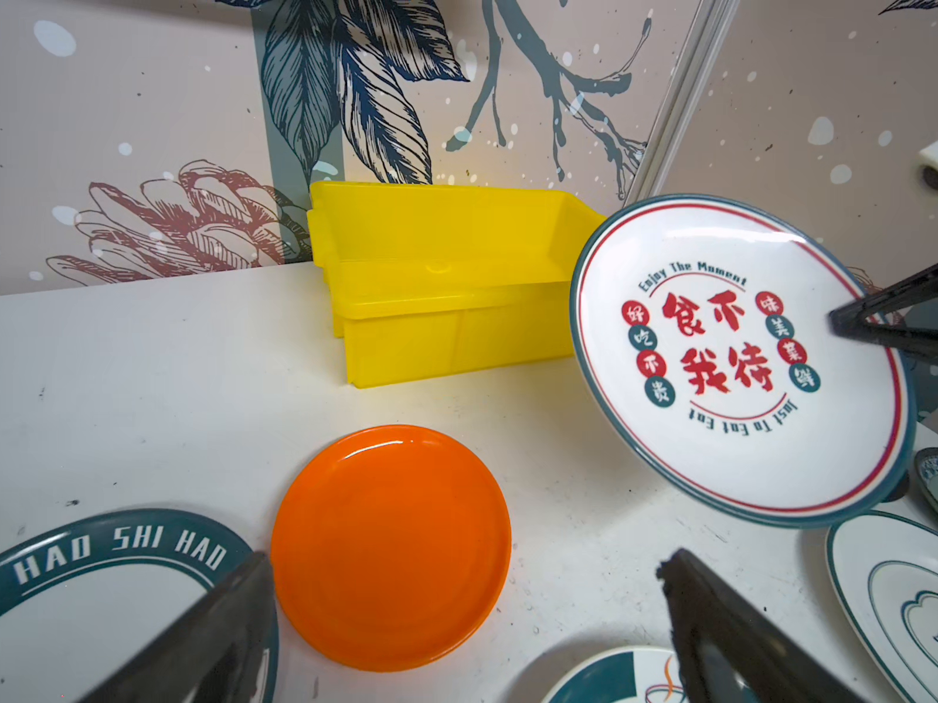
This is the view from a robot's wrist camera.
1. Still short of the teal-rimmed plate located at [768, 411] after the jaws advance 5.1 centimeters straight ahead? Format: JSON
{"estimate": true}
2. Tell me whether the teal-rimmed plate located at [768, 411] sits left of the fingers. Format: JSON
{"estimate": false}
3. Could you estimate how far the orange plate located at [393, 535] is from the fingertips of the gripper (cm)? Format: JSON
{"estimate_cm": 19.1}
